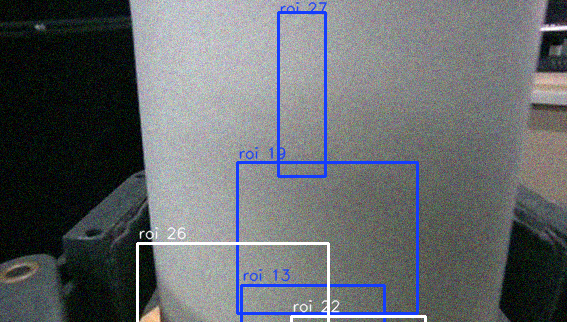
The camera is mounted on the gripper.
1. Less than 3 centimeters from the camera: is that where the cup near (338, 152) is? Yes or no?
no
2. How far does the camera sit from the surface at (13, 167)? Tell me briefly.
104.2 centimeters, roughly.
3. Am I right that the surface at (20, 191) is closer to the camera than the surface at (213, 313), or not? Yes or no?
no
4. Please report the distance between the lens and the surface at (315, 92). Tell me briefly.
Around 4.8 centimeters.
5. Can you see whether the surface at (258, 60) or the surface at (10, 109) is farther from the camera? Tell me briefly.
The surface at (10, 109) sits farther back.
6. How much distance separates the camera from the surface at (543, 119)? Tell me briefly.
Its depth is about 116.8 centimeters.
